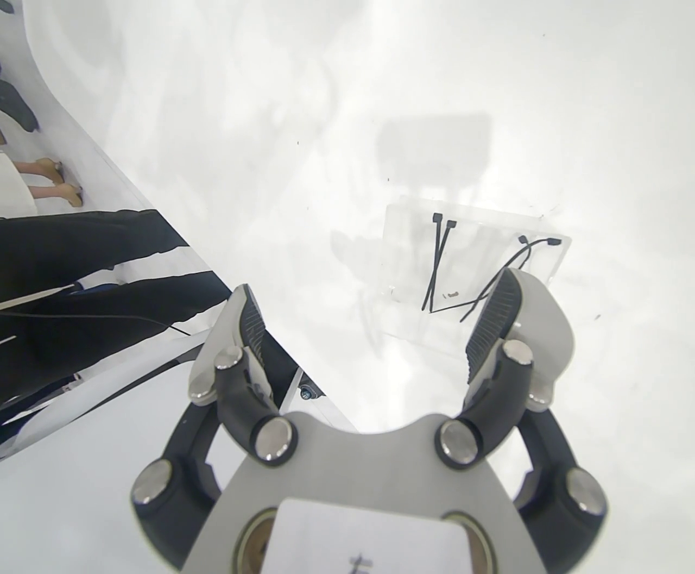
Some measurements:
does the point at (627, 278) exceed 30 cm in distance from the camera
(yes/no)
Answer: no
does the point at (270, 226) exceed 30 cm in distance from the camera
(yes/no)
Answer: no
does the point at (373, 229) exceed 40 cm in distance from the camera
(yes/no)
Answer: no
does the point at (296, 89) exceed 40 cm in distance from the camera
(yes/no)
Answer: no
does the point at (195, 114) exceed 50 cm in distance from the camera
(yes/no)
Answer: no
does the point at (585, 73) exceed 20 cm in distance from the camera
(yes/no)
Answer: no
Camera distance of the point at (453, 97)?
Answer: about 14.3 cm
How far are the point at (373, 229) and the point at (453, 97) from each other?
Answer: about 9.8 cm
